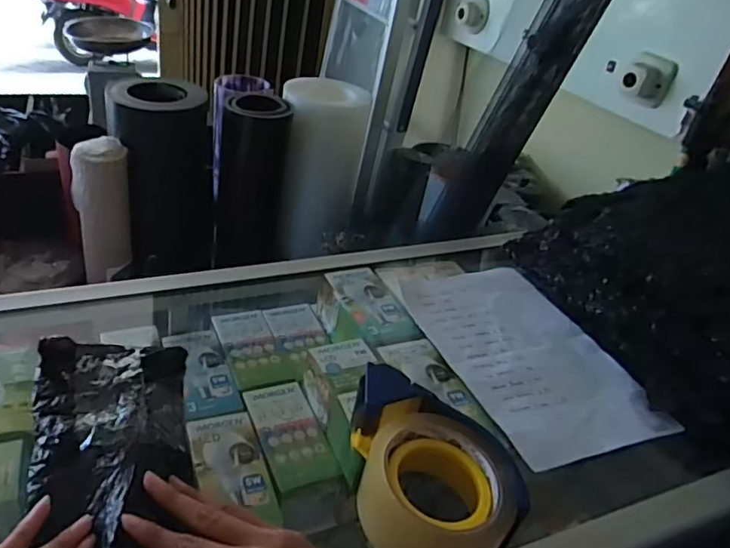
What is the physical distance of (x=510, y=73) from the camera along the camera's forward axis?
843 mm

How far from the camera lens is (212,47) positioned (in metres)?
2.28

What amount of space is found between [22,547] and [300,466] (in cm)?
25.9

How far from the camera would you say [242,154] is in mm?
1298

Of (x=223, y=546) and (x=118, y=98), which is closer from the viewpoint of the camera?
(x=223, y=546)

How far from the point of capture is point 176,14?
205.9cm

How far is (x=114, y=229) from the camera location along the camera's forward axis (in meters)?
1.24

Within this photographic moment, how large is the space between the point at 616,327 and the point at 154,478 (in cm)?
49.6

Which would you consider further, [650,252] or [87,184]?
[87,184]

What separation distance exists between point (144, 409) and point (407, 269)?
41.1 centimetres

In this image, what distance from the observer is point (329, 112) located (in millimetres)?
1439

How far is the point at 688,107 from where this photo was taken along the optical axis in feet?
3.63

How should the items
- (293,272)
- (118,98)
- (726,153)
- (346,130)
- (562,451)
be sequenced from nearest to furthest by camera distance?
(562,451) < (293,272) < (726,153) < (118,98) < (346,130)

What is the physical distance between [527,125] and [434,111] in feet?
3.50

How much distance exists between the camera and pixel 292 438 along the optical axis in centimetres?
53.2

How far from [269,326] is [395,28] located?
139.2 cm

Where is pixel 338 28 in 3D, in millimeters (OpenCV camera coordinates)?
(-110, -932, 2050)

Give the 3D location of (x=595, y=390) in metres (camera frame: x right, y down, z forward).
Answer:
(0.218, 0.112, 0.587)

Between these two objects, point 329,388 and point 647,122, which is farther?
point 647,122

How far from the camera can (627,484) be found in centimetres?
68.5

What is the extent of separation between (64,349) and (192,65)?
2.15 metres

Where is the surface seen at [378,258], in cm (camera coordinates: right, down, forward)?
(1.1, -2.0, 69.8)

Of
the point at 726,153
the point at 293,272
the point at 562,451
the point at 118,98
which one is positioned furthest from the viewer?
the point at 118,98
